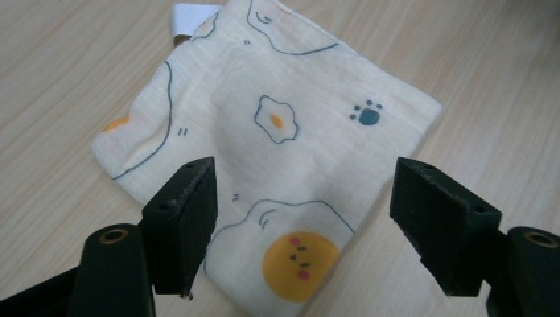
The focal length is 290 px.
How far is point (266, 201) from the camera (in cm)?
14.5
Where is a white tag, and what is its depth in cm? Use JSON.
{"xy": [192, 16], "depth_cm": 20.1}
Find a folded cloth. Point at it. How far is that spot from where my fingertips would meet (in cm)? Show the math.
Where the fingertips would meet: at (306, 175), depth ≈ 11.2 cm
Folded cloth: at (271, 152), depth ≈ 15.5 cm
Ahead = object depth - fingertip depth = 15.5 - 11.2 = 4.3 cm
Right of the fingertips ≈ -1.5 cm
Down from the fingertips ≈ -1.0 cm
Straight-line distance = √(ahead² + right² + down²) = √(4.3² + (-1.5)² + (-1.0)²) = 4.7 cm
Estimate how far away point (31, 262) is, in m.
0.152
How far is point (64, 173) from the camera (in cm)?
16.9
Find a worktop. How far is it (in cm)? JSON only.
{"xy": [66, 79], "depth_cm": 19.3}
